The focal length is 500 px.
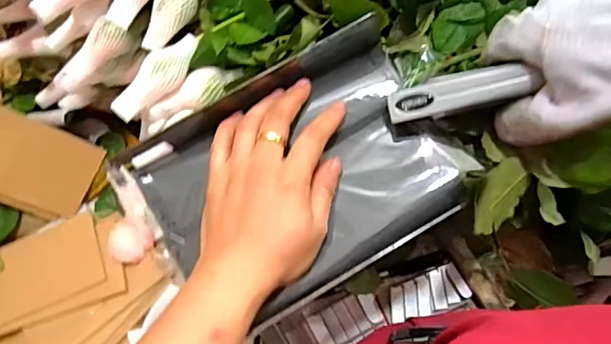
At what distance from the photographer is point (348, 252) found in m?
0.37

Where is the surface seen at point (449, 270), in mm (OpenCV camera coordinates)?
(143, 98, 489)

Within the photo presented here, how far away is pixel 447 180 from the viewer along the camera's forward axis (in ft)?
1.18

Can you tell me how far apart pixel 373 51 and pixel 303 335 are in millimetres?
281

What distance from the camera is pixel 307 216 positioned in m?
0.33

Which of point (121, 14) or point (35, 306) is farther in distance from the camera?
point (35, 306)

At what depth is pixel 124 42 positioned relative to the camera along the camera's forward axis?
43.9 centimetres

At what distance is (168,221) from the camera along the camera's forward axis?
38.0cm

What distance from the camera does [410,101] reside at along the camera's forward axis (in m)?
0.34

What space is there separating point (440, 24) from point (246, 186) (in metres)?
0.21

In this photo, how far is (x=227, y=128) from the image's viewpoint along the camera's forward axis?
0.37 m

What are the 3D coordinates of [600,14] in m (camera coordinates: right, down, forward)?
(0.161, -0.086, 0.274)

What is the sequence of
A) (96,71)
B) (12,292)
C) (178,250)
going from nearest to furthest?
(178,250) < (96,71) < (12,292)

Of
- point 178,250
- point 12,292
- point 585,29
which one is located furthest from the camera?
point 12,292

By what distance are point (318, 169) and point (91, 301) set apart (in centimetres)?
29.4

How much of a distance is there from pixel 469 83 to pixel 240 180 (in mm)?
165

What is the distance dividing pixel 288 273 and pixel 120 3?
24.8cm

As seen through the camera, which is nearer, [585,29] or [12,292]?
[585,29]

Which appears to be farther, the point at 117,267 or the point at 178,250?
the point at 117,267

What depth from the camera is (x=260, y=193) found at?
12.81 inches

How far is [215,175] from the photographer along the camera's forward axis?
1.148 feet

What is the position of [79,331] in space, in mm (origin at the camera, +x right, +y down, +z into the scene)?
(-223, 158, 494)

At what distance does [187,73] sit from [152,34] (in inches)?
1.56
